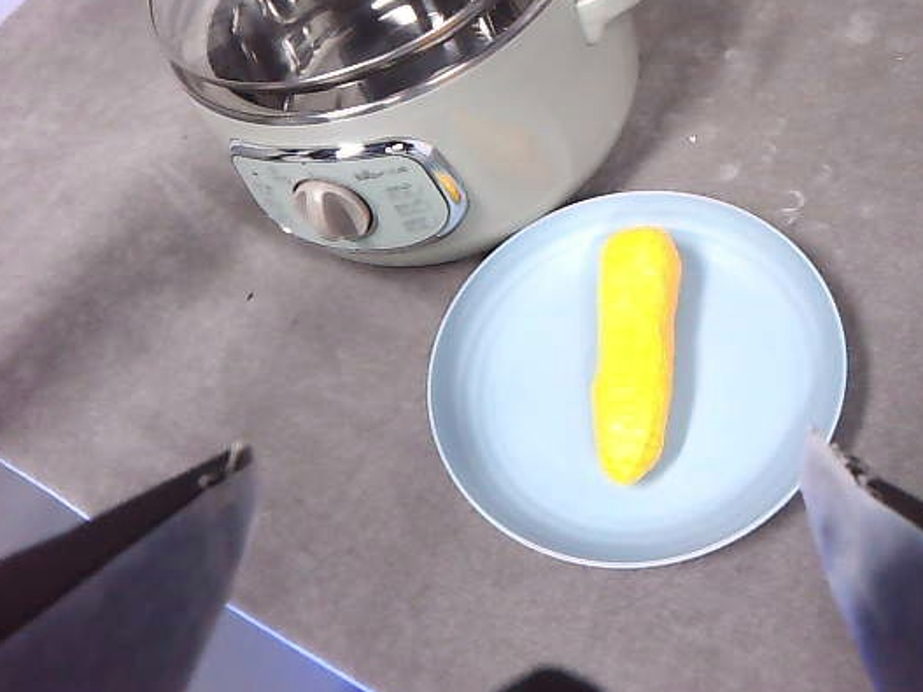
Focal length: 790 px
is the corn near (638, 281) thinner than 6 centimeters across
Write 1 for yes and 0 for no.
Answer:
1
Figure out the length of the corn near (638, 281).
Answer:
about 12.7 centimeters
In the real world, how wide is the plate near (759, 326)?
Answer:
about 20.1 centimeters
Estimate the distance that separates the plate near (759, 326) and the corn near (638, 281).
Answer:
about 6.5 centimeters
what is distance of the corn near (638, 281) to the camera
Answer:
about 38.3 centimeters
